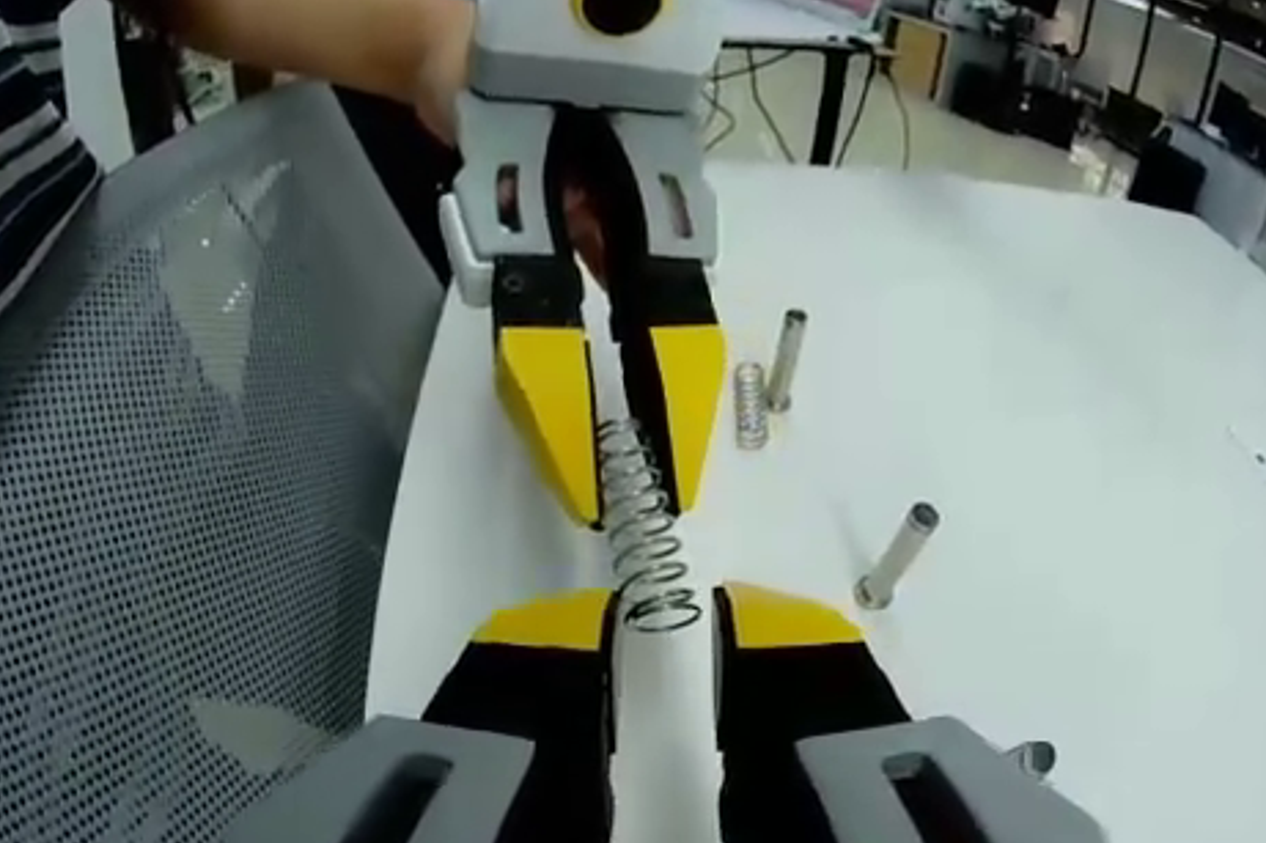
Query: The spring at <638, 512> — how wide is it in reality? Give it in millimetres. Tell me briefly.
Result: To grasp the spring at <638, 512>, the gripper must open about 15 millimetres.
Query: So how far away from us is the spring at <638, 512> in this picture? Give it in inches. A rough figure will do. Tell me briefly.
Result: The z-distance from the camera to the spring at <638, 512> is 5 inches.
